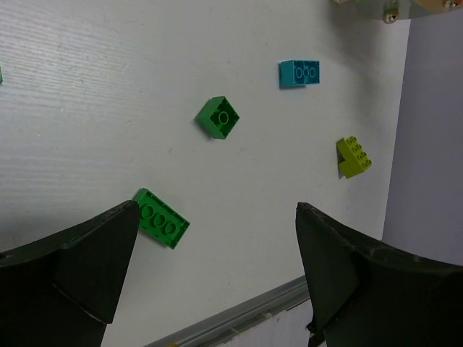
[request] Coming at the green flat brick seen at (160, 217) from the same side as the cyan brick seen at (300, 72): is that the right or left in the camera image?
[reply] Right
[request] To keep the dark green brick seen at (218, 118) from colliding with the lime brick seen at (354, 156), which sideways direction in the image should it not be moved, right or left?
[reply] Right
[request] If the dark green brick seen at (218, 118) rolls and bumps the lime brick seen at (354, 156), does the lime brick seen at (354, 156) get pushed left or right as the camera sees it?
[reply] Right
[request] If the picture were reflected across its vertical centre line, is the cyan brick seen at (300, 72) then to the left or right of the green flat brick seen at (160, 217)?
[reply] Left
